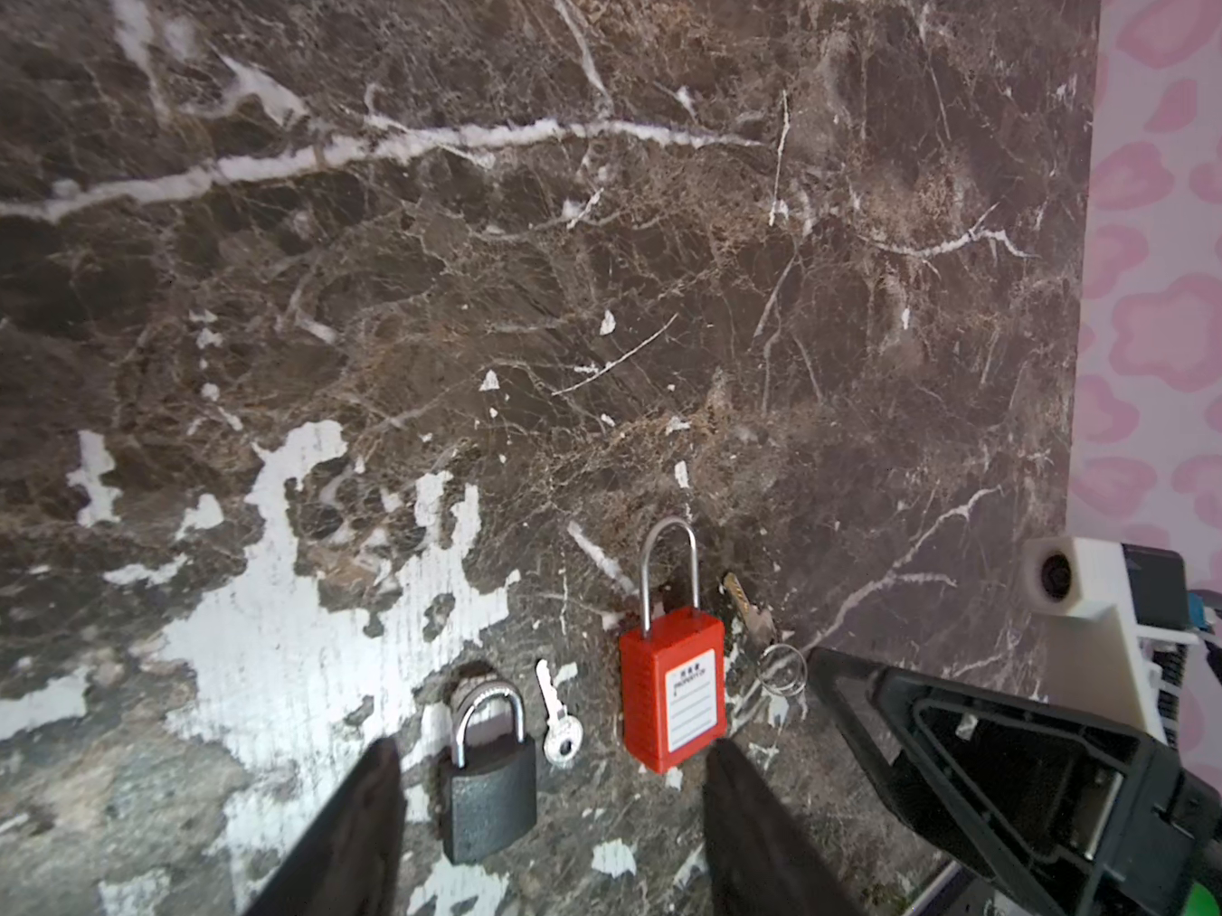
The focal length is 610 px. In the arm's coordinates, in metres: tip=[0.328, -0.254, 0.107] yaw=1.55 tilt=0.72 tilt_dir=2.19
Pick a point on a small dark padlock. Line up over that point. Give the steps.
Small dark padlock: pixel (490, 779)
Going straight down, the gripper lands at: (343, 598)
Offset right in the picture: about 0.041 m
Offset up in the picture: about -0.059 m
Picture right, in the arm's axes = (cos(yaw), sin(yaw)) = (cos(1.55), sin(1.55)) = (0.021, 1.000)
Picture up, in the arm's axes = (-sin(yaw), cos(yaw)) = (-1.000, 0.021)
Move = offset right * picture right + offset up * picture up = 0.041 * (0.021, 1.000) + (-0.059) * (-1.000, 0.021) = (0.060, 0.040) m
New position = tip + move = (0.328, -0.254) + (0.060, 0.040) = (0.388, -0.214) m
Length of the move = sqrt(0.060^2 + 0.040^2) = 0.072 m
Lined up before moving (within 0.02 m)? 0.072 >= 0.02, so no
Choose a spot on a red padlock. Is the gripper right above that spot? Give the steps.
Red padlock: pixel (671, 655)
Going straight down, the gripper lands at: (343, 598)
Offset right in the picture: about 0.112 m
Offset up in the picture: about -0.036 m
Picture right, in the arm's axes = (cos(yaw), sin(yaw)) = (cos(1.55), sin(1.55)) = (0.021, 1.000)
Picture up, in the arm's axes = (-sin(yaw), cos(yaw)) = (-1.000, 0.021)
Move = offset right * picture right + offset up * picture up = 0.112 * (0.021, 1.000) + (-0.036) * (-1.000, 0.021) = (0.038, 0.111) m
New position = tip + move = (0.328, -0.254) + (0.038, 0.111) = (0.366, -0.143) m
Length of the move = sqrt(0.038^2 + 0.111^2) = 0.117 m
Lined up (within 0.02 m)? 0.117 >= 0.02, so no
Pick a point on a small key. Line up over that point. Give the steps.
Small key: pixel (563, 741)
Going straight down, the gripper lands at: (343, 598)
Offset right in the picture: about 0.077 m
Offset up in the picture: about -0.064 m
Picture right, in the arm's axes = (cos(yaw), sin(yaw)) = (cos(1.55), sin(1.55)) = (0.021, 1.000)
Picture up, in the arm's axes = (-sin(yaw), cos(yaw)) = (-1.000, 0.021)
Move = offset right * picture right + offset up * picture up = 0.077 * (0.021, 1.000) + (-0.064) * (-1.000, 0.021) = (0.066, 0.076) m
New position = tip + move = (0.328, -0.254) + (0.066, 0.076) = (0.394, -0.178) m
Length of the move = sqrt(0.066^2 + 0.076^2) = 0.101 m
Lined up before moving (within 0.02 m)? 0.101 >= 0.02, so no
